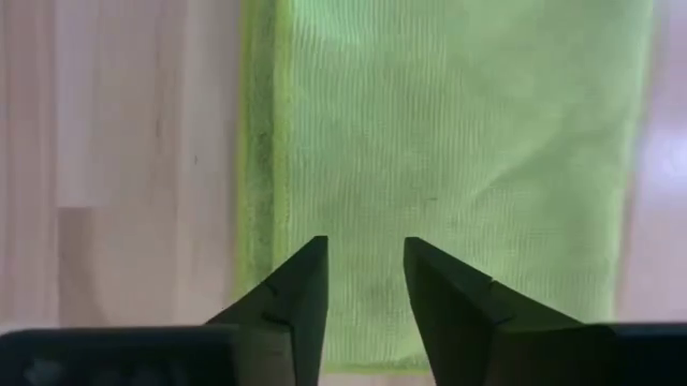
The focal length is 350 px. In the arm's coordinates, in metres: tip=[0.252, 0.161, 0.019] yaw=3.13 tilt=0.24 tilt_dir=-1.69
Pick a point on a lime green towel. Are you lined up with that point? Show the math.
Lime green towel: pixel (442, 112)
Going straight down, the gripper lands at: (367, 230)
Offset right in the picture ≈ 0.029 m
Offset up in the picture ≈ 0.047 m
Picture right, in the arm's axes = (cos(yaw), sin(yaw)) = (cos(3.13), sin(3.13)) = (-1.000, 0.012)
Picture up, in the arm's axes = (-sin(yaw), cos(yaw)) = (-0.012, -1.000)
Move = offset right × picture right + offset up × picture up = 0.029 × (-1.000, 0.012) + 0.047 × (-0.012, -1.000) = (-0.030, -0.047) m
New position = tip + move = (0.252, 0.161) + (-0.030, -0.047) = (0.222, 0.114) m
Length of the move = √((-0.030)² + (-0.047)²) = 0.056 m
Lined up (within 0.02 m)? 0.056 ≥ 0.02, so no
